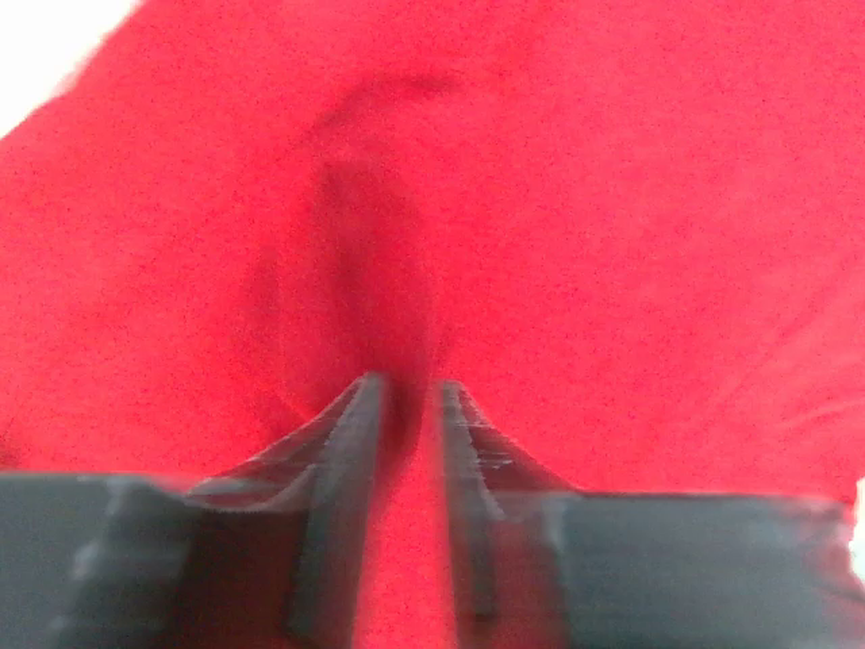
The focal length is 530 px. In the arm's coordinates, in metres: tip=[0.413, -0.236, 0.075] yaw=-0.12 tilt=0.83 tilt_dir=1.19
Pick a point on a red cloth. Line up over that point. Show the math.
Red cloth: at (584, 210)
Spot straight below the gripper: (378, 362)
Error right in the image ≈ 0.087 m
Error up in the image ≈ 0.061 m
Image right, in the arm's axes = (cos(yaw), sin(yaw)) = (cos(-0.12), sin(-0.12)) = (0.993, -0.120)
Image up, in the arm's axes = (-sin(yaw), cos(yaw)) = (0.120, 0.993)
Move = error right × image right + error up × image up = 0.087 × (0.993, -0.120) + 0.061 × (0.120, 0.993) = (0.094, 0.050) m
Goal = tip + move = (0.413, -0.236) + (0.094, 0.050) = (0.507, -0.186) m
Length of the move = √(0.094² + 0.050²) = 0.106 m
Already lined up (within 0.02 m)? 0.106 ≥ 0.02, so no
